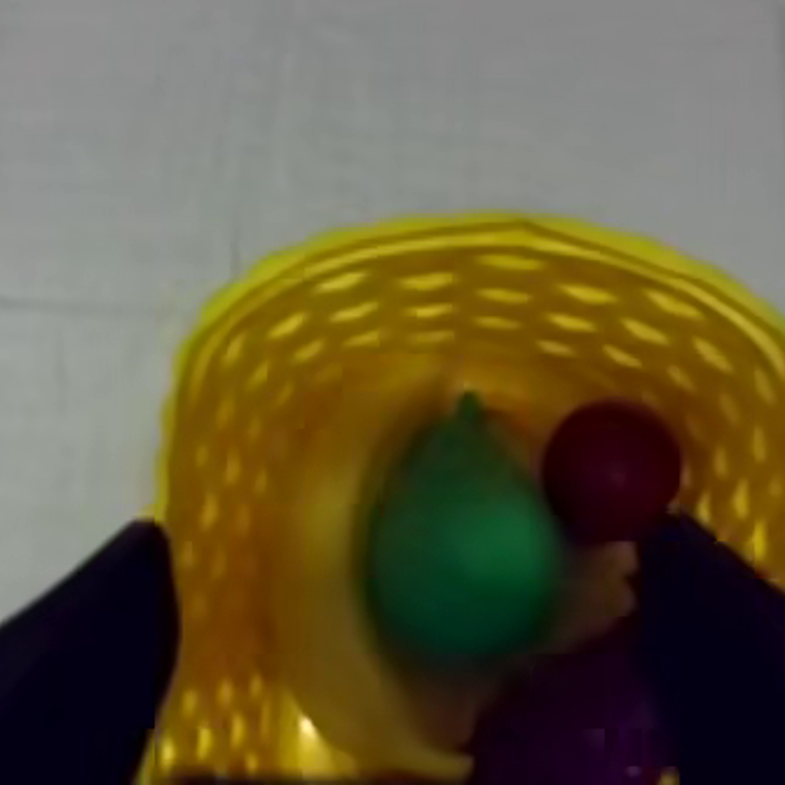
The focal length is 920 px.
Question: Check whether the width of the small red fruit at [610, 467] is under 0.99 inches.
Options: No | Yes
Answer: No

Question: Length of the straight line joining the pear at [451, 589] and the small red fruit at [610, 467]?
Options: 6.4 inches | 2.5 inches | 4.0 inches
Answer: 2.5 inches

